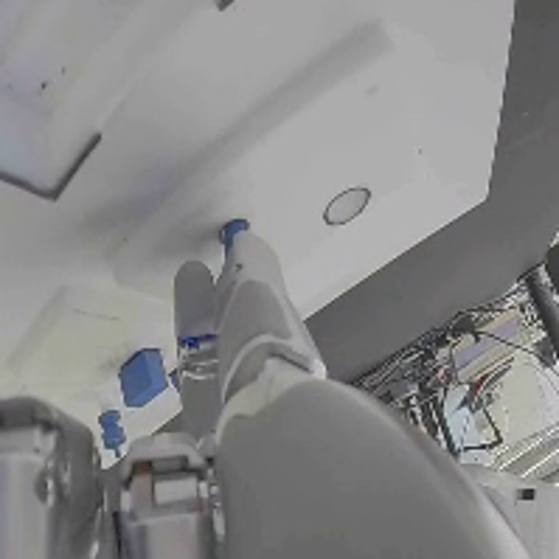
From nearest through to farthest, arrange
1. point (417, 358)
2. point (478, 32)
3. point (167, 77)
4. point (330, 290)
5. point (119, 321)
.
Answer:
point (167, 77) → point (478, 32) → point (119, 321) → point (330, 290) → point (417, 358)

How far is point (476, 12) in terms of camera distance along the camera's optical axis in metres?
0.106

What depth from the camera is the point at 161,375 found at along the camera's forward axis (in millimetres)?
184

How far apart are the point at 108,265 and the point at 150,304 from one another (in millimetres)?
31

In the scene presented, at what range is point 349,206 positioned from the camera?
0.168 metres

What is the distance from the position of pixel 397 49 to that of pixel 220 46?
0.055m

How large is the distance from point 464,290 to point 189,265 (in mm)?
403

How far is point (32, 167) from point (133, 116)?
0.029 meters

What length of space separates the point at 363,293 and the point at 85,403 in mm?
208

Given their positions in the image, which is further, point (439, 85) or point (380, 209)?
point (380, 209)

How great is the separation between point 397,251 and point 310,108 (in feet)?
0.469

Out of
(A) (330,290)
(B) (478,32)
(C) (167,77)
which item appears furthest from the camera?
(A) (330,290)

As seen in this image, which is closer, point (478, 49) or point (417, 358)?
point (478, 49)

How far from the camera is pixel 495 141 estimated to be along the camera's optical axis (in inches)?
6.95

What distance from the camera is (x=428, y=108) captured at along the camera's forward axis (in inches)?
5.42

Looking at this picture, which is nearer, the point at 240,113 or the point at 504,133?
the point at 240,113

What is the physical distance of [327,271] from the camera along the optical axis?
0.706ft

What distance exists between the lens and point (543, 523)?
0.237m

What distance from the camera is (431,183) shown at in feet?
0.603

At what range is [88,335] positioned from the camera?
150 mm

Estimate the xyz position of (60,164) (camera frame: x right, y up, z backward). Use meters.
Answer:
(-0.046, 0.021, -0.074)

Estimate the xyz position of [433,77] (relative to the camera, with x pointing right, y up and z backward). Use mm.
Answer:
(52, 60, -124)

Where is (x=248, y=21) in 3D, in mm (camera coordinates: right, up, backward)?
(-9, 50, -87)
